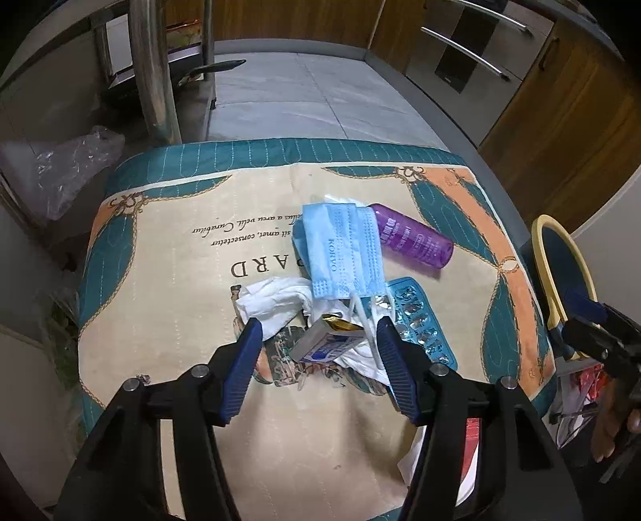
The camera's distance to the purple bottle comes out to 19.9 centimeters.
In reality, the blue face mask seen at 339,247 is 6.0 centimeters wide.
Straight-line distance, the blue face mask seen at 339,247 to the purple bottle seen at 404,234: 6.6 centimeters.
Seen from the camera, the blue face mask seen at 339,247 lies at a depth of 17.0 centimeters.
